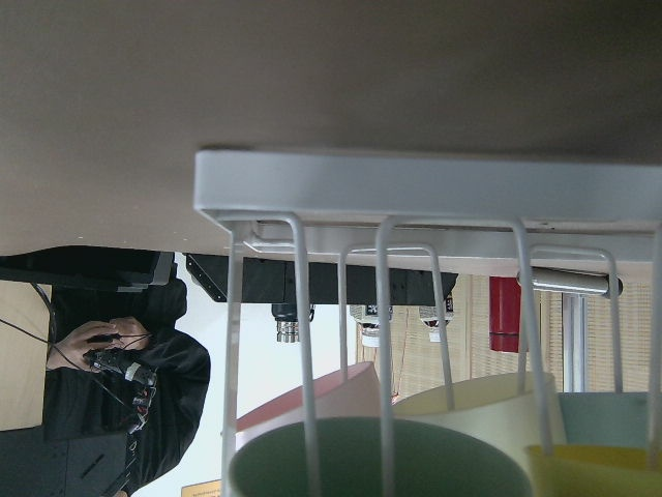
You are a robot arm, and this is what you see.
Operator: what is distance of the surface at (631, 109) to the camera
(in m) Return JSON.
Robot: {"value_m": 0.09}
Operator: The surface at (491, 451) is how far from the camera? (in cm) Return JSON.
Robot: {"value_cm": 15}
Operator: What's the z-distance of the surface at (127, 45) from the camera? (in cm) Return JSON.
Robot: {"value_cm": 7}
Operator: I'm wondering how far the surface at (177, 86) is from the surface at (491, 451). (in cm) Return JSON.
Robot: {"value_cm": 13}
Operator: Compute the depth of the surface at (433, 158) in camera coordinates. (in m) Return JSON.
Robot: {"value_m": 0.12}
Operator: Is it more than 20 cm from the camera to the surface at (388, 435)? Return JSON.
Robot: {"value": false}
